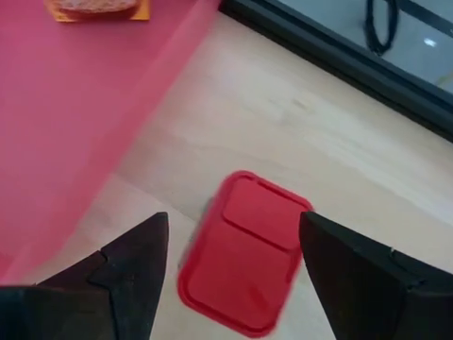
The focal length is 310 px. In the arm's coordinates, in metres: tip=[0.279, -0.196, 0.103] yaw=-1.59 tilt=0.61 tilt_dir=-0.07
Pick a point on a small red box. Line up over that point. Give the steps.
Small red box: at (236, 275)
Spot straight below the gripper: (226, 227)
Error right in the image ≈ 0.004 m
Error up in the image ≈ -0.020 m
Image right, in the arm's axes = (cos(yaw), sin(yaw)) = (cos(-1.59), sin(-1.59)) = (-0.019, -1.000)
Image up, in the arm's axes = (-sin(yaw), cos(yaw)) = (1.000, -0.019)
Move = error right × image right + error up × image up = 0.004 × (-0.019, -1.000) + (-0.020) × (1.000, -0.019) = (-0.020, -0.004) m
New position = tip + move = (0.279, -0.196) + (-0.020, -0.004) = (0.259, -0.200) m
Length of the move = √((-0.020)² + (-0.004)²) = 0.02040 m
Lined up to begin with (within 0.02 m)? 0.02040 ≥ 0.02, so no
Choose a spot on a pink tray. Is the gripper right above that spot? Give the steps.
Pink tray: at (33, 91)
Spot straight below the gripper: (226, 227)
Error right in the image ≈ -0.135 m
Error up in the image ≈ 0.104 m
Image right, in the arm's axes = (cos(yaw), sin(yaw)) = (cos(-1.59), sin(-1.59)) = (-0.019, -1.000)
Image up, in the arm's axes = (-sin(yaw), cos(yaw)) = (1.000, -0.019)
Move = error right × image right + error up × image up = -0.135 × (-0.019, -1.000) + 0.104 × (1.000, -0.019) = (0.107, 0.133) m
New position = tip + move = (0.279, -0.196) + (0.107, 0.133) = (0.386, -0.063) m
Length of the move = √(0.107² + 0.133²) = 0.171 m
Lined up (within 0.02 m)? 0.171 ≥ 0.02, so no
